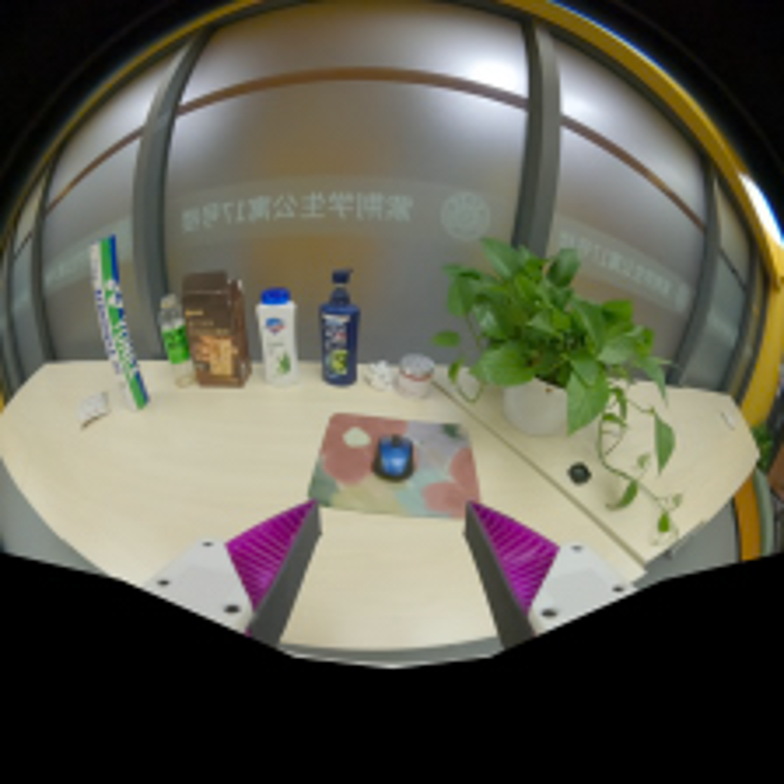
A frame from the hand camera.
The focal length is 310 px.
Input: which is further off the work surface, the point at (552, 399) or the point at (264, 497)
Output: the point at (552, 399)
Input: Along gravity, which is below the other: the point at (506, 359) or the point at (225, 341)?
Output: the point at (225, 341)
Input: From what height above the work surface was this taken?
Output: 37.2 cm
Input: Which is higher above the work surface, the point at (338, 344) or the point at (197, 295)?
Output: the point at (197, 295)
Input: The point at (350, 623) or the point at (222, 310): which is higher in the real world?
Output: the point at (222, 310)
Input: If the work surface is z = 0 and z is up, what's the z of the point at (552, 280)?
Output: 29.2 cm
